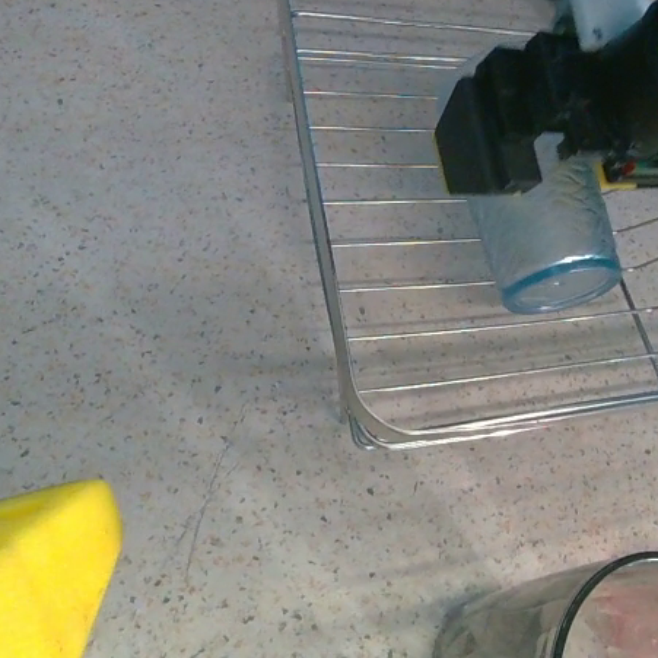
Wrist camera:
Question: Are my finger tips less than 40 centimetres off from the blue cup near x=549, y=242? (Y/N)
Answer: Y

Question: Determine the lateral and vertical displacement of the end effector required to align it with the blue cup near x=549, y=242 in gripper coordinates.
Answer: right: 7.0 centimetres; down: 2.2 centimetres

